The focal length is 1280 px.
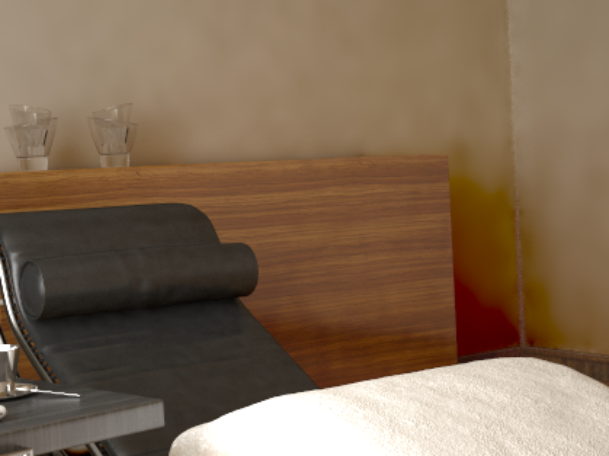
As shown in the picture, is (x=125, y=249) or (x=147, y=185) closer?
(x=125, y=249)

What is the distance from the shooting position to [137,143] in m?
4.21

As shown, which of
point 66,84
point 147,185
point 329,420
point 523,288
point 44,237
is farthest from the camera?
point 523,288

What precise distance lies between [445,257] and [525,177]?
0.94 metres

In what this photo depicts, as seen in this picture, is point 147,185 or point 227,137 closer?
point 147,185

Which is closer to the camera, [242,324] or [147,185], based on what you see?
[242,324]

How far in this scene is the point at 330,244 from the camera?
13.6 feet

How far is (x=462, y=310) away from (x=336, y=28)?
124cm

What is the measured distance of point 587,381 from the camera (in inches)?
87.6

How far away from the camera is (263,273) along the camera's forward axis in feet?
13.1

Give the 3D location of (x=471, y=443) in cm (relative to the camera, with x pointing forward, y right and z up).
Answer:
(193, 25, -32)

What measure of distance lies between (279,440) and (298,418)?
5 centimetres

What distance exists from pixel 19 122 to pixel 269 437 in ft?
6.24

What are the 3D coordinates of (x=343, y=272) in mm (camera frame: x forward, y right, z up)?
(4176, 127, -142)

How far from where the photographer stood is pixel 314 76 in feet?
15.3

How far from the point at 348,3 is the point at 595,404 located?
9.35 ft

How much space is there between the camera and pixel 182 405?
2678mm

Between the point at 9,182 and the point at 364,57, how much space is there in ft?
5.73

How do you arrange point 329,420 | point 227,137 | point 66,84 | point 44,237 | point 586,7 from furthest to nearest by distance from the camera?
point 586,7
point 227,137
point 66,84
point 44,237
point 329,420

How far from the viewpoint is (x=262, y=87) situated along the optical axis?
451 cm

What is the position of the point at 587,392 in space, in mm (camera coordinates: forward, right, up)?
(2180, 476, -276)

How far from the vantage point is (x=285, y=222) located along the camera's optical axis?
4031 millimetres

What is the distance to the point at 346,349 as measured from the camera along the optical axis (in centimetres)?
419
